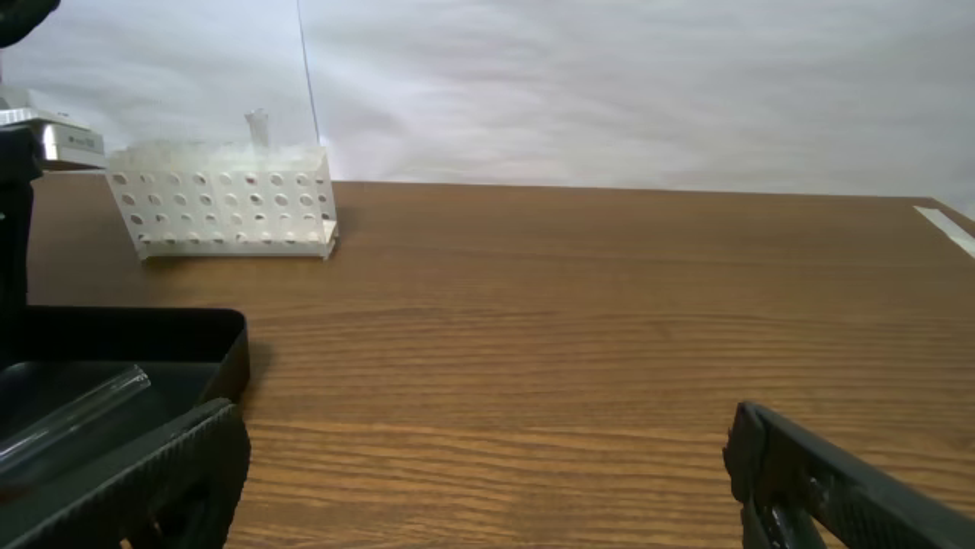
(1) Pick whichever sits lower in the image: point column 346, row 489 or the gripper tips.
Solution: Point column 346, row 489.
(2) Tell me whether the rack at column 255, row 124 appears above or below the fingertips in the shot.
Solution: Above.
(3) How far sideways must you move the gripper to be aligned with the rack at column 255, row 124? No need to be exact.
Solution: 227 mm left.
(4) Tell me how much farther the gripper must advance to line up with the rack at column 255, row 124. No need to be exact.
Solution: Approx. 355 mm.
